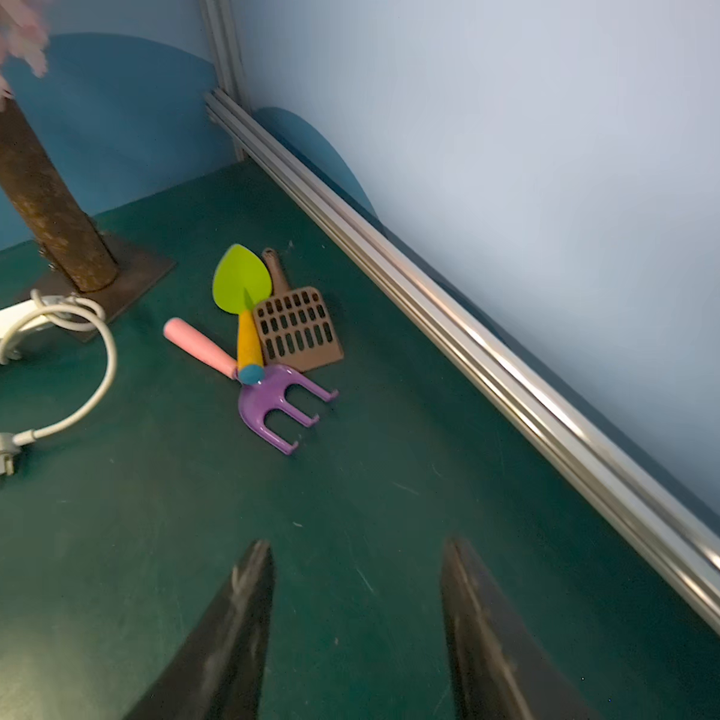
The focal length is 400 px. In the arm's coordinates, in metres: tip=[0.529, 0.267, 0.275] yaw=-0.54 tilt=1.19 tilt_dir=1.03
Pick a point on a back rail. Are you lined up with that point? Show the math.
Back rail: at (520, 399)
Going straight down, the gripper lands at: (352, 673)
Gap right in the image ~ 0.135 m
Gap up in the image ~ 0.157 m
Image right, in the arm's axes = (cos(yaw), sin(yaw)) = (cos(-0.54), sin(-0.54)) = (0.858, -0.514)
Image up, in the arm's axes = (-sin(yaw), cos(yaw)) = (0.514, 0.858)
Move = gap right * image right + gap up * image up = 0.135 * (0.858, -0.514) + 0.157 * (0.514, 0.858) = (0.197, 0.065) m
Goal = tip + move = (0.529, 0.267) + (0.197, 0.065) = (0.726, 0.332) m
Length of the move = sqrt(0.197**2 + 0.065**2) = 0.207 m
Lined up (within 0.02 m)? 0.207 >= 0.02, so no
